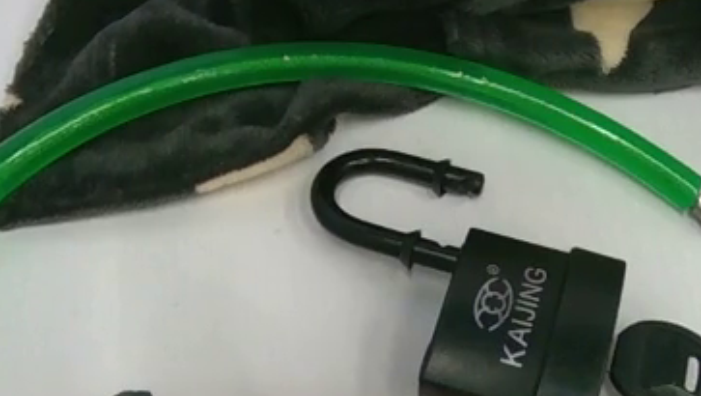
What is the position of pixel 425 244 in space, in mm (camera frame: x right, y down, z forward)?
(23, 14, 249)

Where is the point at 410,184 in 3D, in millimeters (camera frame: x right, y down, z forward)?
(20, -4, 277)

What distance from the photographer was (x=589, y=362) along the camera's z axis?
214 mm

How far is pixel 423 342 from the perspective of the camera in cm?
24.6

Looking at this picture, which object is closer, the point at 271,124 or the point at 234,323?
the point at 234,323

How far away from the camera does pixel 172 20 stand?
28.4 cm

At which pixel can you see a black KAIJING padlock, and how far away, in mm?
[520,337], 219 mm

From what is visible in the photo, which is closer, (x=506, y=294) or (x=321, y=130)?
(x=506, y=294)

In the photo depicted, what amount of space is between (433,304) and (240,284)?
0.194 feet

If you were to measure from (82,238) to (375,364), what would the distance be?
9.9 centimetres

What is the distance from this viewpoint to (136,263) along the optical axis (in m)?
0.260

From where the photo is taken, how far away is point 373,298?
254 millimetres

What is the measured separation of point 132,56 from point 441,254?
0.397ft

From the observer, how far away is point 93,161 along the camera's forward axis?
268 mm

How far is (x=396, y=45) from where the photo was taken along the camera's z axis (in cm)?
28.4

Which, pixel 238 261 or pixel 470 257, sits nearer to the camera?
pixel 470 257

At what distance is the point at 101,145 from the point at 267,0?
0.069m

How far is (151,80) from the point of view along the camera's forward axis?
0.274m
